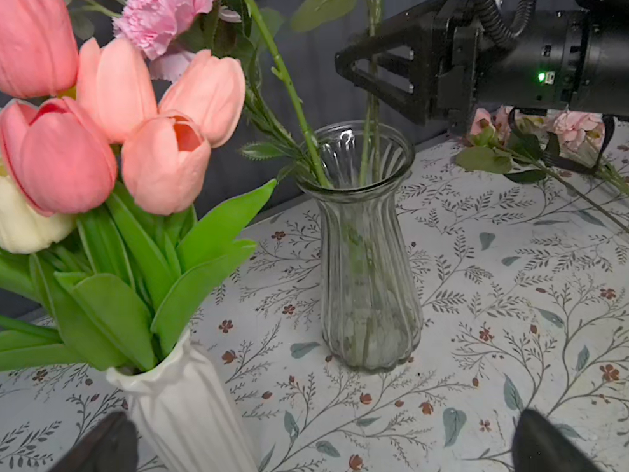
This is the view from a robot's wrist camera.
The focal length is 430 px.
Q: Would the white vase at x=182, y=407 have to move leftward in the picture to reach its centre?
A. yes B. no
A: B
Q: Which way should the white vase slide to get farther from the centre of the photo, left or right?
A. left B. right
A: A
